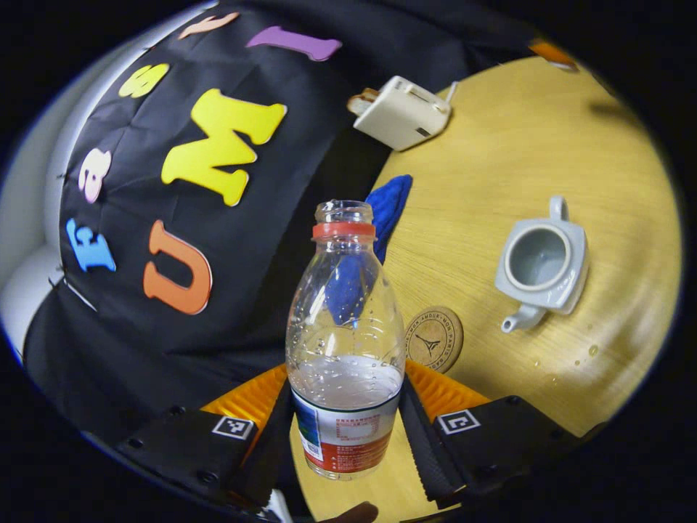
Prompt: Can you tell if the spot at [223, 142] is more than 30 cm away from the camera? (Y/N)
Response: Y

